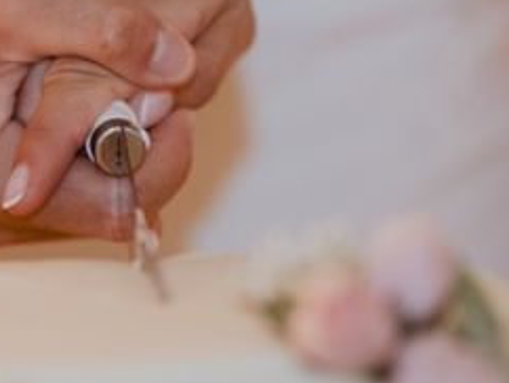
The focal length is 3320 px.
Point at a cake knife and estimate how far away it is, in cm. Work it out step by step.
Location: (123, 165)
Edges: (110, 106), (160, 299)
Size in the image = sqrt((160 - 110)^2 + (299 - 106)^2) = 199 px
Actual size: about 5.8 cm
Distance from the camera = focal length * actual size / size in the image = 3320 * 5.8 / 199 = 96.8 cm
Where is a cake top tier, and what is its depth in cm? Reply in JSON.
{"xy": [45, 314], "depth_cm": 87.4}
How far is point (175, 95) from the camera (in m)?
0.996
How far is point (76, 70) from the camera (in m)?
0.965
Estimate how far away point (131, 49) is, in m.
0.956
